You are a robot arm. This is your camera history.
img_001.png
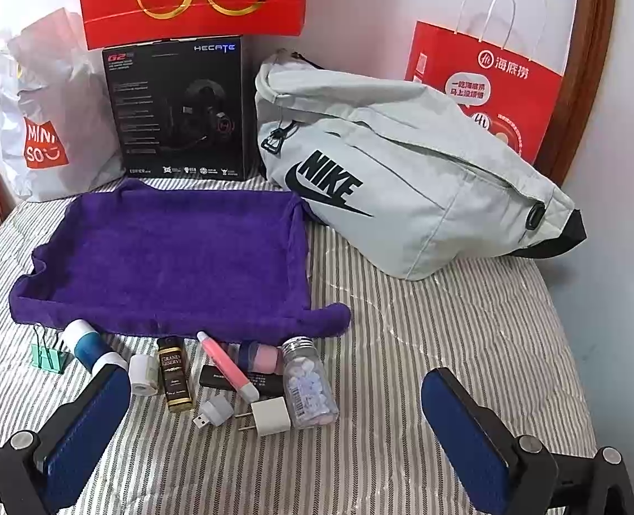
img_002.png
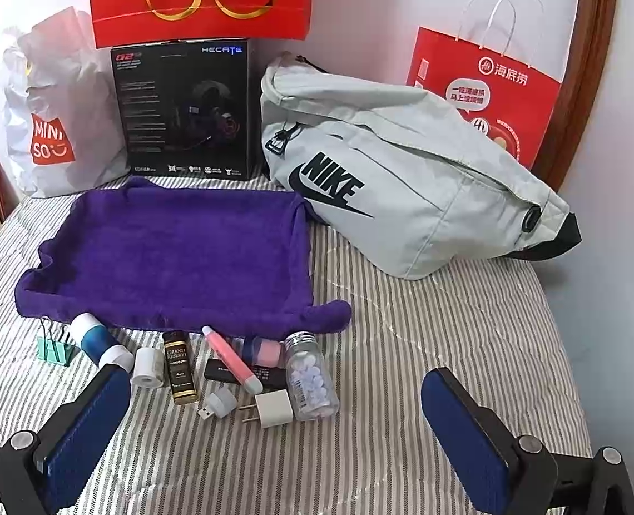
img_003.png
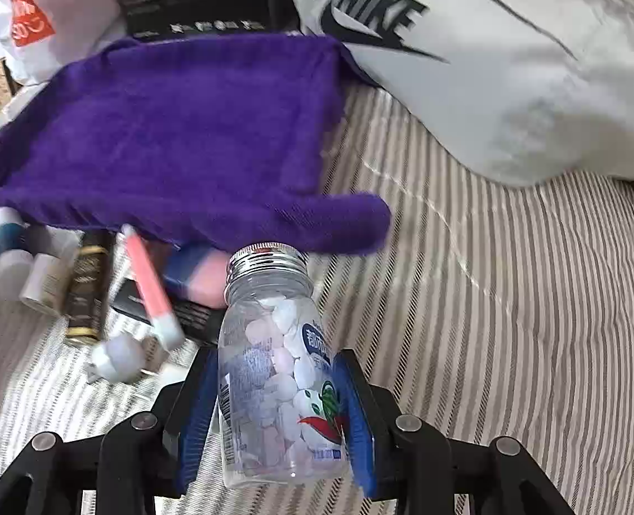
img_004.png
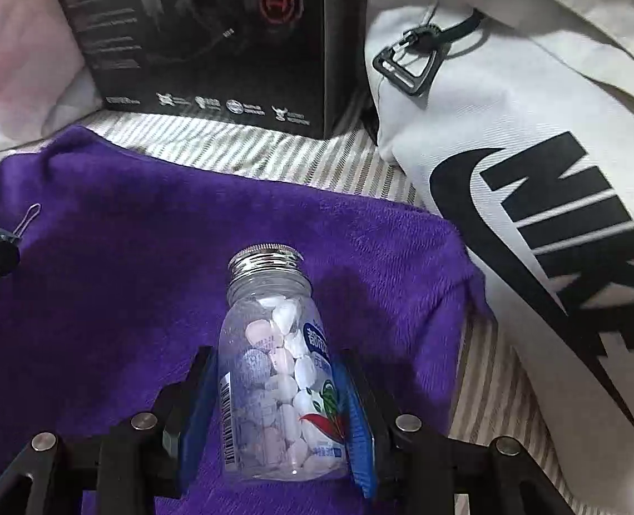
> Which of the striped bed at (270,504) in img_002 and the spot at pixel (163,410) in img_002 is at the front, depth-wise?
striped bed at (270,504) in img_002
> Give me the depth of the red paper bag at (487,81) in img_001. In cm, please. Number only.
39.0
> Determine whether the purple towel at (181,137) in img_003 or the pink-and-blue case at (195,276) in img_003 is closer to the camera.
pink-and-blue case
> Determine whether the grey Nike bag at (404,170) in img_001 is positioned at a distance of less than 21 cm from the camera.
No.
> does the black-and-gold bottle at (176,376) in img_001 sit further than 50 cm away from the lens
No.
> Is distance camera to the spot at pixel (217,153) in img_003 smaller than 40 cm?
Yes.
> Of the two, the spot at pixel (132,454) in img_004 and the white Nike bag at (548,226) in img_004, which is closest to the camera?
spot at pixel (132,454) in img_004
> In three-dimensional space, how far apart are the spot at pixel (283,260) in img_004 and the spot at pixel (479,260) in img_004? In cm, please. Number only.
8.2
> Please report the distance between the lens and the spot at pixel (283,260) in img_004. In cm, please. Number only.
12.5
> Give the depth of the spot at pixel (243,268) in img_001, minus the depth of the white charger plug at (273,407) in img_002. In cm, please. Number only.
12.5
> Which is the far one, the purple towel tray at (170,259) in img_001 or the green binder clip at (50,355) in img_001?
purple towel tray
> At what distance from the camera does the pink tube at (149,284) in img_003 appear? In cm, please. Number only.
15.6
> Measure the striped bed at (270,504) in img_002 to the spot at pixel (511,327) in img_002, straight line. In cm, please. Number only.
35.2
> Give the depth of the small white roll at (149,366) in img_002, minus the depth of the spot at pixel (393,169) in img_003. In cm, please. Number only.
4.7
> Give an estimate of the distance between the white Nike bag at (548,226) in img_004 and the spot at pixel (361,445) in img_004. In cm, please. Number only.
9.4
